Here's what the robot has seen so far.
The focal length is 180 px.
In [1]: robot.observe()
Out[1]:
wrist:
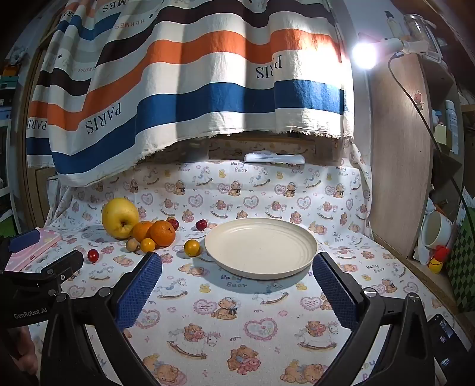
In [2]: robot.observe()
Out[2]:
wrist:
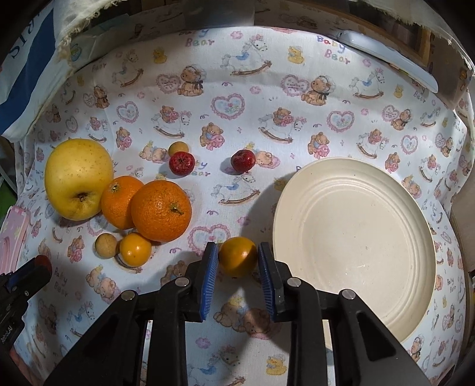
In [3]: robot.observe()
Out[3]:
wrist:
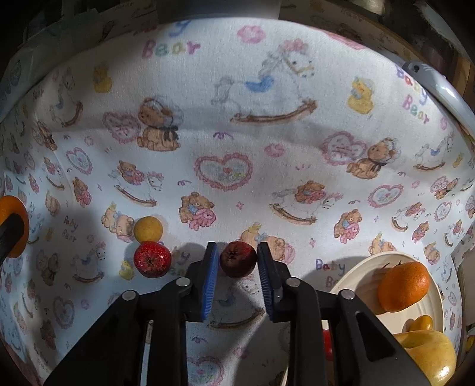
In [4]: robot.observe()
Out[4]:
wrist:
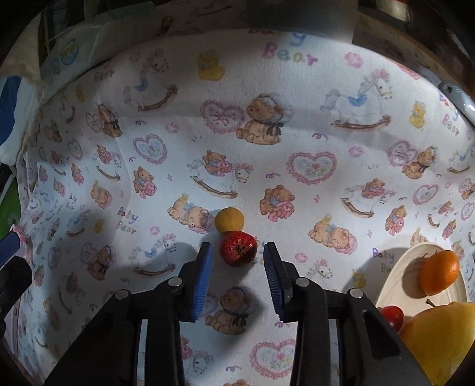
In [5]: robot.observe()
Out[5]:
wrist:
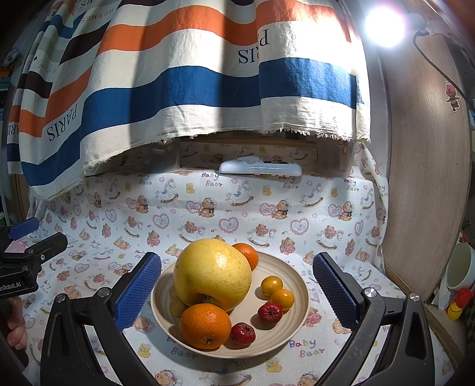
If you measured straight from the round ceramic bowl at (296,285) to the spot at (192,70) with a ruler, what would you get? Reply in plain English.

About 34.1 cm.

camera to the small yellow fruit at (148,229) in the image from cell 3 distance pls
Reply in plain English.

It's roughly 11.9 cm from the lens.

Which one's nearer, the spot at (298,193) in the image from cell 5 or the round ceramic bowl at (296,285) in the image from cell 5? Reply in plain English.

Closer: the round ceramic bowl at (296,285) in the image from cell 5

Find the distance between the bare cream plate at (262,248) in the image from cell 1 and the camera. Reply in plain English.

I'd estimate 31.6 cm.

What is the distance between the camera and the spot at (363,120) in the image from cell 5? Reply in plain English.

Depth: 20.9 cm.

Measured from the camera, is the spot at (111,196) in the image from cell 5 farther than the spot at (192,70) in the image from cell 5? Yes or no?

yes

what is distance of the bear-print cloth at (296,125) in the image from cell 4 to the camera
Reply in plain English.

About 9.9 cm.

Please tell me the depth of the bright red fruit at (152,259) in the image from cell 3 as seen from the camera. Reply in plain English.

10.5 cm or so.

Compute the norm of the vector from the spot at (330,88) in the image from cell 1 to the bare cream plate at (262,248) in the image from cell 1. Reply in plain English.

They're about 35.4 cm apart.

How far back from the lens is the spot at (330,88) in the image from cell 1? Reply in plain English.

29.5 cm or so.

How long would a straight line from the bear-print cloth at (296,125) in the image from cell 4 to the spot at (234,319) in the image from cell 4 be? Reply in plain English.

Looks like 13.6 cm.

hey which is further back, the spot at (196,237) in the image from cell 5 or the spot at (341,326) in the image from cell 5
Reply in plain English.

The spot at (196,237) in the image from cell 5.

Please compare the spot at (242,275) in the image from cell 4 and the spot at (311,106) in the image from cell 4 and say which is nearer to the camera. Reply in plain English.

Should be the spot at (311,106) in the image from cell 4.

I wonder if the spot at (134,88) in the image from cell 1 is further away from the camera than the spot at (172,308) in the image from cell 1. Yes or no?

yes

